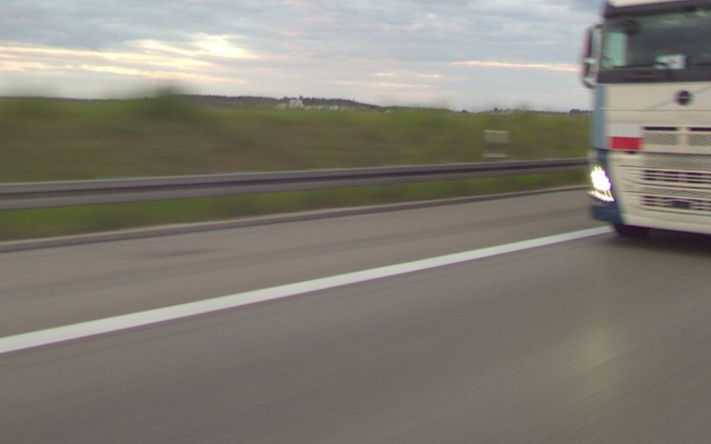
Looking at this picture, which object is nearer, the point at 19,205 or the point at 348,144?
the point at 19,205

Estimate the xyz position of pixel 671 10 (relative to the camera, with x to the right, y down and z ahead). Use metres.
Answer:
(4.02, -2.65, 10.15)

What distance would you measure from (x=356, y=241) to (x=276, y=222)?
183 centimetres

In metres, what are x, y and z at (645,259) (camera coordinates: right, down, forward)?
(3.17, 0.37, 9.09)

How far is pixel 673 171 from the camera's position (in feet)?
32.6

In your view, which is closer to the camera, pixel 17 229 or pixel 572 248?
pixel 17 229

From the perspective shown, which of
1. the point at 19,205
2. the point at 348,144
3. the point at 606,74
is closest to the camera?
the point at 19,205

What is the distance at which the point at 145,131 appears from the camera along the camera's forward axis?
42.6 feet

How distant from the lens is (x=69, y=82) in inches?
481

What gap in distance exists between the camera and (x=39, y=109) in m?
11.9

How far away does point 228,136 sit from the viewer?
14410 millimetres

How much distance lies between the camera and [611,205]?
10483 mm

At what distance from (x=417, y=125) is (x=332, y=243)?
10.6 meters

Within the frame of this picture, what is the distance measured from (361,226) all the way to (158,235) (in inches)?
116

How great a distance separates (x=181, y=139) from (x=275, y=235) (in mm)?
4527

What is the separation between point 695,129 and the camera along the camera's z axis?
972 centimetres

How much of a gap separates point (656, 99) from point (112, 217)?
711cm

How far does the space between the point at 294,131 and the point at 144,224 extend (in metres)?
6.77

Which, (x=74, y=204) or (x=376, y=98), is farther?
(x=376, y=98)

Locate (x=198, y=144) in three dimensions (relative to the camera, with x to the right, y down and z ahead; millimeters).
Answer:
(-2931, -1367, 13563)

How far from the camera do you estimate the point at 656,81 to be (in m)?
9.94

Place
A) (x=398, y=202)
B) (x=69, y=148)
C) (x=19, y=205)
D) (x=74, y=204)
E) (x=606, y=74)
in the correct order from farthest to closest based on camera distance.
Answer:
(x=398, y=202) > (x=69, y=148) > (x=606, y=74) > (x=74, y=204) > (x=19, y=205)

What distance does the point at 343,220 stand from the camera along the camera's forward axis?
11643mm
